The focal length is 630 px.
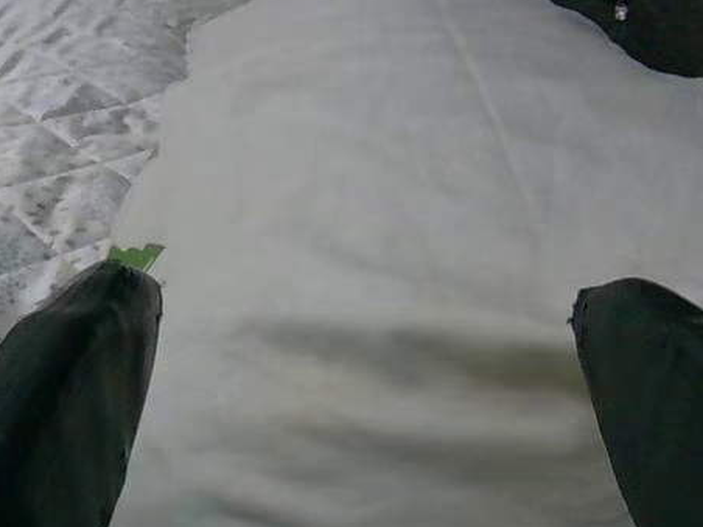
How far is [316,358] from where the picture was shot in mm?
192

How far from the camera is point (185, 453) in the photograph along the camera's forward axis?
20.1cm

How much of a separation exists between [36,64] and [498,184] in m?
0.64

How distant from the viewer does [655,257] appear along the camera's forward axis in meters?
0.18

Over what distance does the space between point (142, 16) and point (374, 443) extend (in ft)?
2.79

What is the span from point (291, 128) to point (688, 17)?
0.846 feet

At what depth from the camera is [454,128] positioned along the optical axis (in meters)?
0.25

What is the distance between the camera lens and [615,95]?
263mm

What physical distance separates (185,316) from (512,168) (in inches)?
5.02

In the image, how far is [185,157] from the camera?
0.32m

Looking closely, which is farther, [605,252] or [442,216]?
[442,216]

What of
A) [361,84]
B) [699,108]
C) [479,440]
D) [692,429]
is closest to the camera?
[692,429]

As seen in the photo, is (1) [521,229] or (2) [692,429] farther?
(1) [521,229]

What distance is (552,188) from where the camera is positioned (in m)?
0.21

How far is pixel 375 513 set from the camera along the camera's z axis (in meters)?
0.18

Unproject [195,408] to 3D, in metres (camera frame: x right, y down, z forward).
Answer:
(-0.051, 0.047, 0.203)

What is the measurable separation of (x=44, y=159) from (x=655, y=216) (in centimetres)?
48.7

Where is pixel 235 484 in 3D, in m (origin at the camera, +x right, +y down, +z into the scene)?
(-0.036, 0.068, 0.194)

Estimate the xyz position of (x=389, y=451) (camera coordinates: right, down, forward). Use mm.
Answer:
(11, 54, 182)

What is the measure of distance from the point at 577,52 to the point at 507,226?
0.495 feet

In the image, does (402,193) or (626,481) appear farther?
(402,193)

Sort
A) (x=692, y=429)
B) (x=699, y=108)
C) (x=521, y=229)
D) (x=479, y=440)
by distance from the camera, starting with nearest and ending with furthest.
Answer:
(x=692, y=429) < (x=479, y=440) < (x=521, y=229) < (x=699, y=108)

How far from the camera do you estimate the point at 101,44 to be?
2.508 feet
